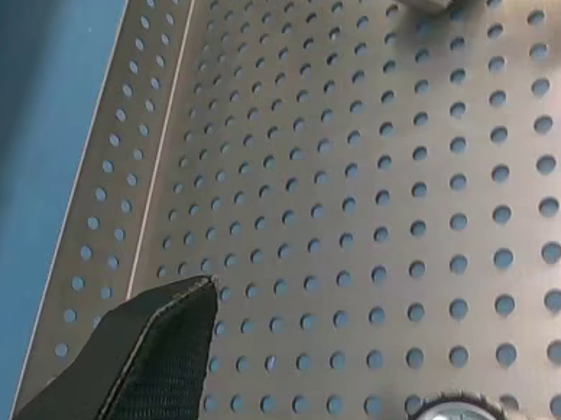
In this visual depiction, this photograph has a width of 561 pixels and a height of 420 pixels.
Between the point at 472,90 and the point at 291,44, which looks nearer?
the point at 472,90

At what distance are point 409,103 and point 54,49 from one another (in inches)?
12.90

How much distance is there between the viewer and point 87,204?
283 mm

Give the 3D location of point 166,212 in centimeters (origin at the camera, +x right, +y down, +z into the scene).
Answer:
(-5.6, 0.2, 29.1)

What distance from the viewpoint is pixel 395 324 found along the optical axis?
7.31 inches

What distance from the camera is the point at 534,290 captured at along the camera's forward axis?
160 millimetres

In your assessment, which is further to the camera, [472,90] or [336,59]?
[336,59]

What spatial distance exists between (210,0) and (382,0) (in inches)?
5.06

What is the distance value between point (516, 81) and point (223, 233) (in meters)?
0.139

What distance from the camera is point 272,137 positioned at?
262 millimetres

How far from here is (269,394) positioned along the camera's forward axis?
0.208m

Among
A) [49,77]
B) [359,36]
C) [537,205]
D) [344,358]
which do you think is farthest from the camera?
[49,77]

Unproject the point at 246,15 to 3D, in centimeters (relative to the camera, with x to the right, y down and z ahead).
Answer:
(-1.7, -10.5, 31.2)

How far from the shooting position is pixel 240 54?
0.994 ft

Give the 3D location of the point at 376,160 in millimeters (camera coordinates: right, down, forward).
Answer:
(38, -19, 217)

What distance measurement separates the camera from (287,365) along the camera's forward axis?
0.683 ft

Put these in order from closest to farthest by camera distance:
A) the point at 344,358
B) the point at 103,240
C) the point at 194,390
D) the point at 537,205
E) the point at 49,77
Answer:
the point at 194,390
the point at 537,205
the point at 344,358
the point at 103,240
the point at 49,77

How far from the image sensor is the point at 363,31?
0.250 m

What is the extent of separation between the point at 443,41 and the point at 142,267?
0.578 feet

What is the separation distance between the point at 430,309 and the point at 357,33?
13.4cm

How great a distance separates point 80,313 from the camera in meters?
0.270

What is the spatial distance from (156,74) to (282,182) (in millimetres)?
124

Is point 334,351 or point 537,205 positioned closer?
point 537,205
